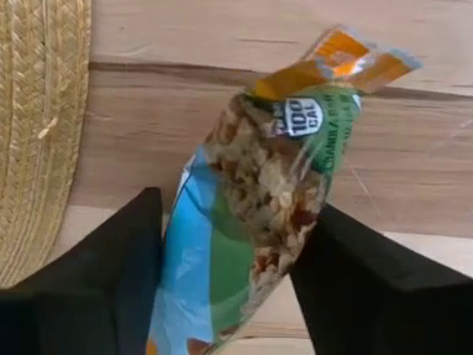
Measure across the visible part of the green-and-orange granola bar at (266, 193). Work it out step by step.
Real span ≈ 2.7 cm
Edges: (197, 149), (315, 225)
Apparent span = √((315 − 197)² + (225 − 149)²) = 140 px
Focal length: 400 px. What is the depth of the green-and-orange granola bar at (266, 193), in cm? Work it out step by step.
Depth = focal length × real span / apparent span = 400 × 2.7 / 140 = 7.7 cm
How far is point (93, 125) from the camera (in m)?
0.092
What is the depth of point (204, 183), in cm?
8.0
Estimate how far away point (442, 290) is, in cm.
4.7
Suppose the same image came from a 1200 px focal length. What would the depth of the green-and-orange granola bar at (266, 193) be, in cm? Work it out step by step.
Depth = focal length × real span / apparent span = 1200 × 2.7 / 140 = 23.1 cm
